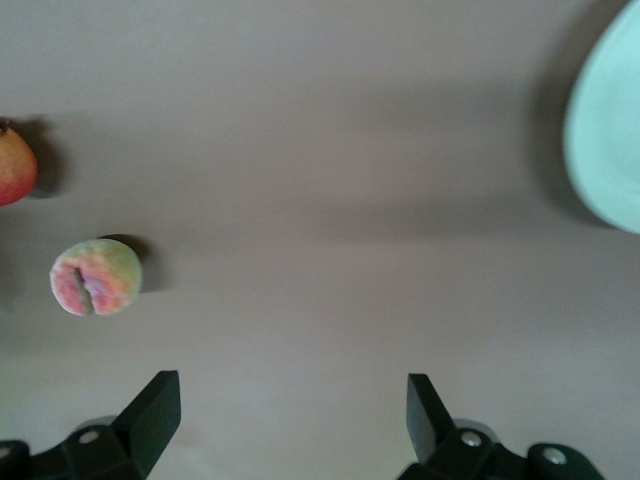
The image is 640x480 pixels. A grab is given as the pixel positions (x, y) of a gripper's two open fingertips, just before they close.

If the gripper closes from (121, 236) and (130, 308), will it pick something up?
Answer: Yes

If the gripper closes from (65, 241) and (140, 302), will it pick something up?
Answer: Yes

